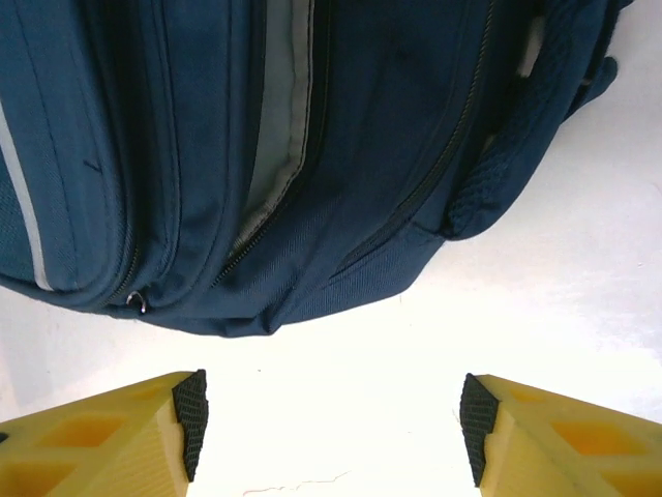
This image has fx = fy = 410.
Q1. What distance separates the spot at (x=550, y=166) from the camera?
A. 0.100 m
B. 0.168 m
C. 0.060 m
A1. B.

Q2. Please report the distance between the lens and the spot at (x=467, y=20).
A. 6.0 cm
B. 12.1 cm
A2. B.

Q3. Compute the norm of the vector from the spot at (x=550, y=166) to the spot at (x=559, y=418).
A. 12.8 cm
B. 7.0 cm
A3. A.

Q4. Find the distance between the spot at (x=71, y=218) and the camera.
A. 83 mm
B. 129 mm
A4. B.

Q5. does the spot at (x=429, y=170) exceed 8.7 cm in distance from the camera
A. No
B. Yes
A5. B.

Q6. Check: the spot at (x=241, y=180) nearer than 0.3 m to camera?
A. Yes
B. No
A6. A.

